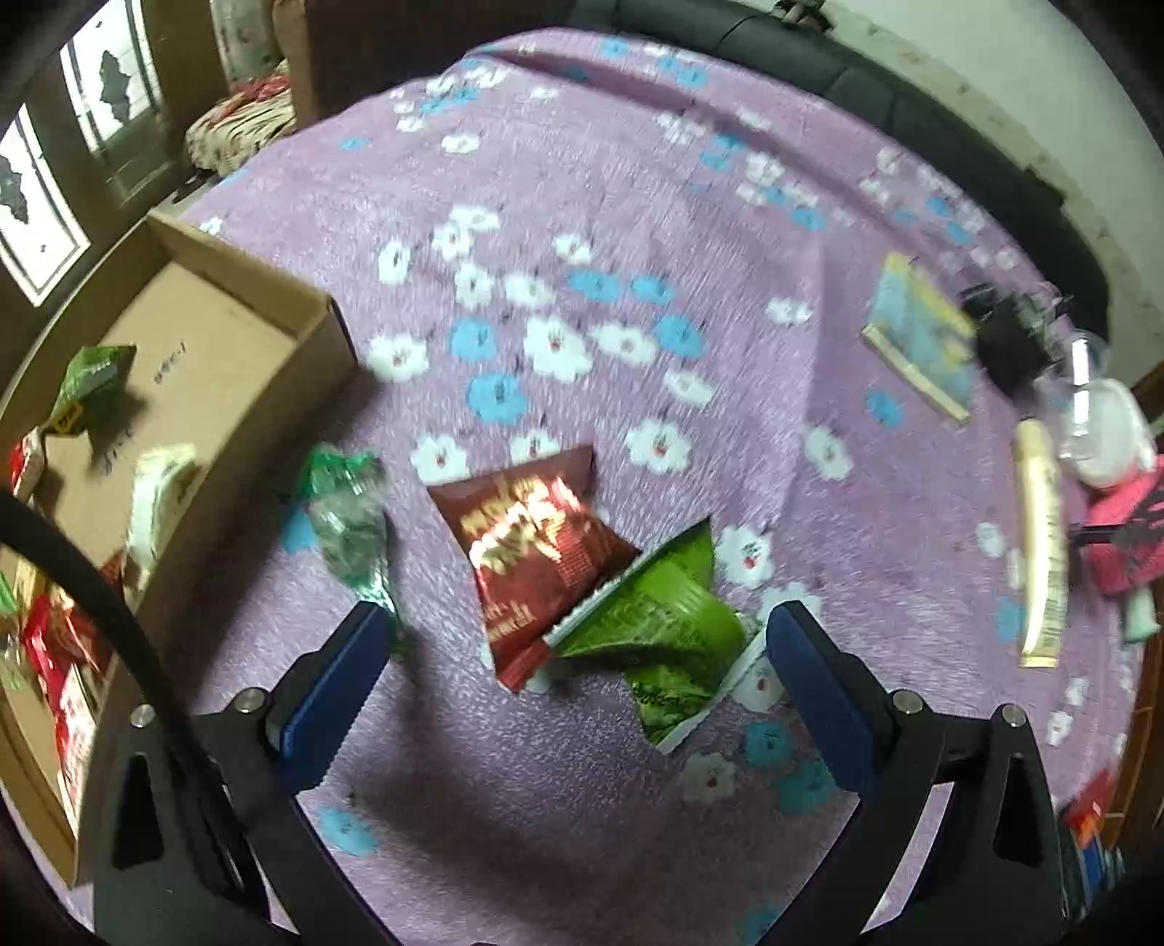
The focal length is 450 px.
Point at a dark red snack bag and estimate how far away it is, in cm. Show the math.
Position in the image: (532, 539)
Edges: (476, 587), (618, 534)
Apparent span = √((618 − 476)² + (587 − 534)²) = 152 px
Actual span ≈ 3.6 cm
Distance from the camera = focal length × actual span ÷ apparent span = 450 × 3.6 ÷ 152 = 10.7 cm
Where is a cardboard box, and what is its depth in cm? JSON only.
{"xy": [219, 343], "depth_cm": 14.5}
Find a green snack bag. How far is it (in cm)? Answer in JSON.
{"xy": [666, 619], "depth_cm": 9.9}
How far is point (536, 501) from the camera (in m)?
0.107
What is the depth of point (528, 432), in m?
0.146
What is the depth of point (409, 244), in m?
0.172
